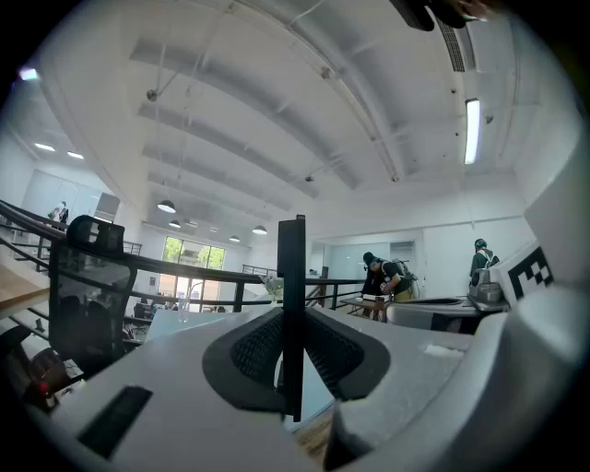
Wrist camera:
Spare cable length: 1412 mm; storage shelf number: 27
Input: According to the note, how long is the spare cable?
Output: The spare cable is 1412 mm long.
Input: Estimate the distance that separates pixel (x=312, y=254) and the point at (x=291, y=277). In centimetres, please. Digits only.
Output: 544
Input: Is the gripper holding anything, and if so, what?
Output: Nothing that can be clearly made out
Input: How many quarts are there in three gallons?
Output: 12 quarts
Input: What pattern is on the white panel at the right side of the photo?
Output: It has a blocky black-and-white square marker pattern.
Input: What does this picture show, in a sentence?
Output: A fisheye view of a bright white room with a high beamed ceiling, black railings, an office chair, a pale tabletop and a few people in the background.
